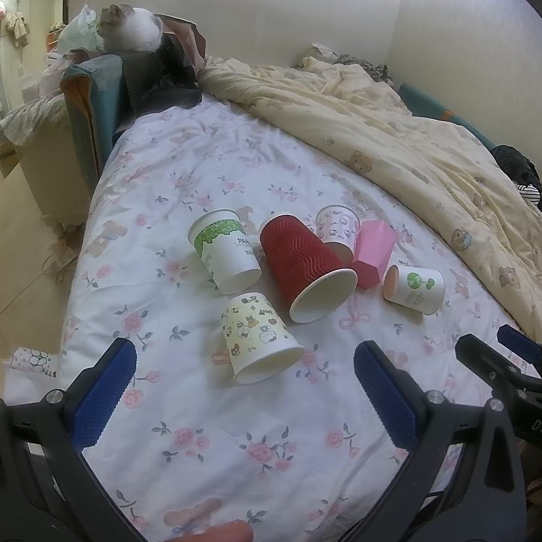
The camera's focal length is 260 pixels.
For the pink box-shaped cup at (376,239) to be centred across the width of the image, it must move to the left.
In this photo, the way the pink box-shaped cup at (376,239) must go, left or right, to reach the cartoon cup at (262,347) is left.
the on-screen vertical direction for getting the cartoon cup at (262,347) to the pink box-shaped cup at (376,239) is up
